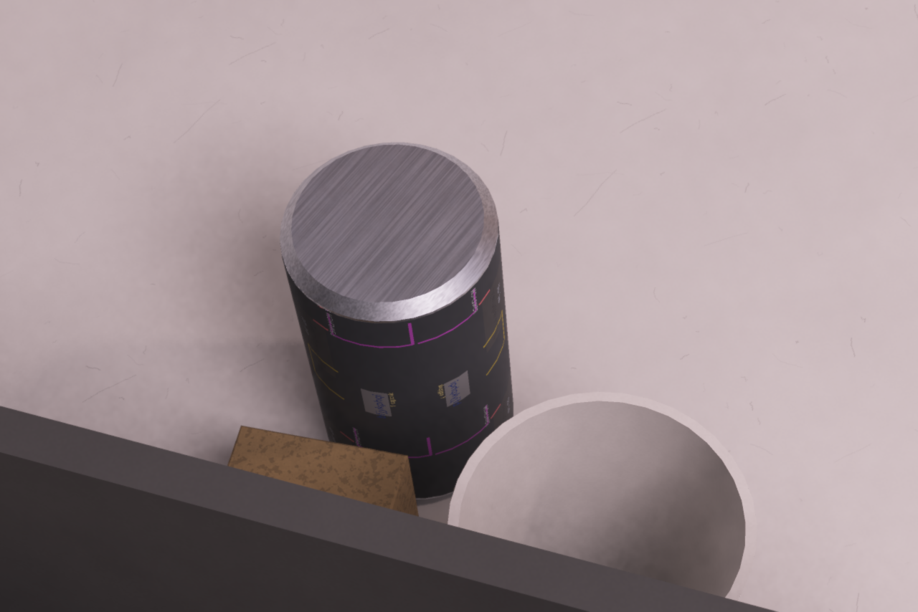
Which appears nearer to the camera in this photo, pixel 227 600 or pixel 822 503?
pixel 227 600

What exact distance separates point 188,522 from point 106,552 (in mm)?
42

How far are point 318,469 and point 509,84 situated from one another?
211mm

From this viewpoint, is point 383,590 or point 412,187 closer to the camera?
point 383,590

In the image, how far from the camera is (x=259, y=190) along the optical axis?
0.72 m

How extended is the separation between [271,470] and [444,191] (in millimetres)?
110

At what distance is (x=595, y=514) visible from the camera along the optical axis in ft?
1.90

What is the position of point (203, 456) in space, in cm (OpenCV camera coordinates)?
(-9.0, 5.3, 66.2)

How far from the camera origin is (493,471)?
53.4 centimetres

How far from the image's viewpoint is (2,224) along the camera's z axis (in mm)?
724

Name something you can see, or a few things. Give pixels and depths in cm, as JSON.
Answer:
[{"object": "can", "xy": [401, 305], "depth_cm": 54.7}]

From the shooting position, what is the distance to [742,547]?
510 mm

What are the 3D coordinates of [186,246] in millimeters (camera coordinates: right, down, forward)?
(-103, -23, 713)

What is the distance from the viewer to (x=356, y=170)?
573mm

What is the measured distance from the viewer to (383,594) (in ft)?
1.35

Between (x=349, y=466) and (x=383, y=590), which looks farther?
(x=349, y=466)

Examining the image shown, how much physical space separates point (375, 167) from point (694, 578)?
0.16 meters

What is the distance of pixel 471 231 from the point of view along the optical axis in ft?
1.83
